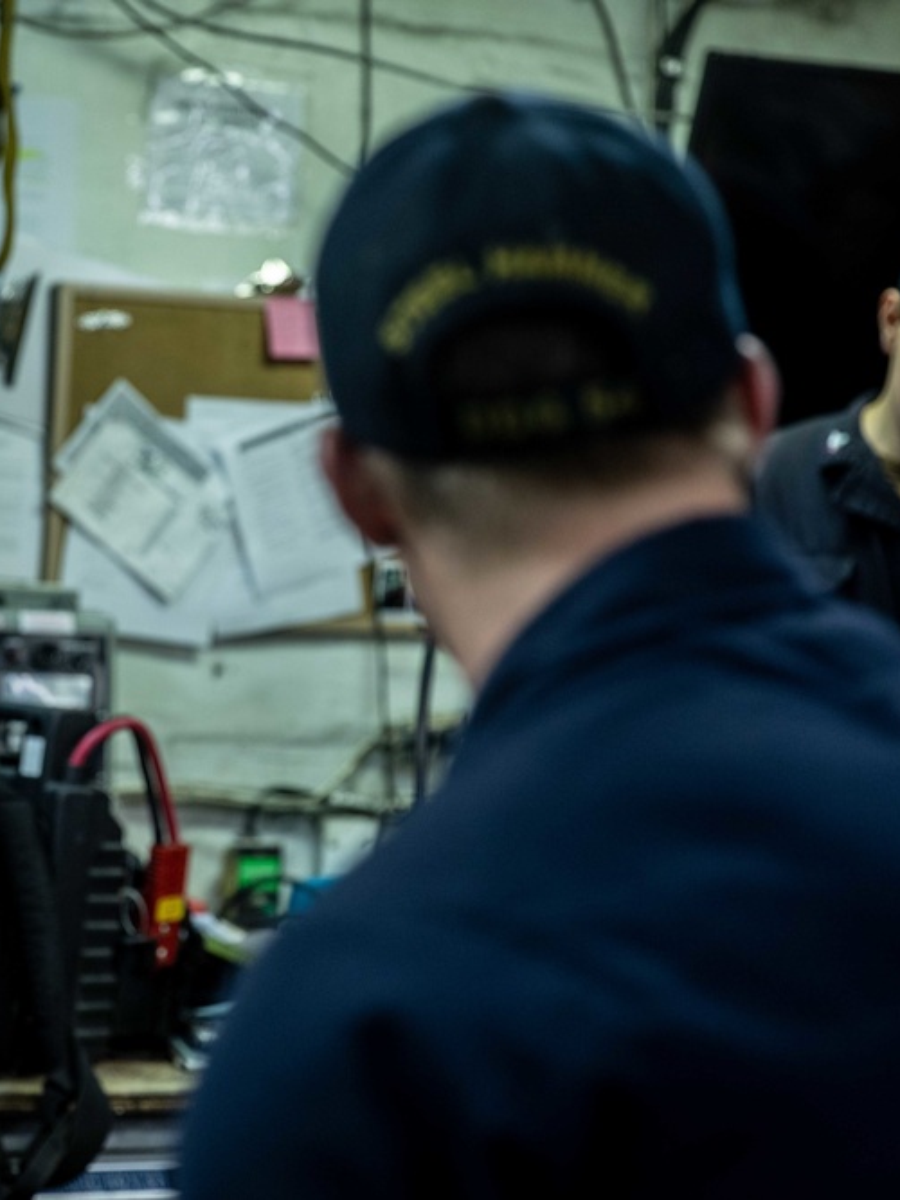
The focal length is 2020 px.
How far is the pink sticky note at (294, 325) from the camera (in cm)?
382.0
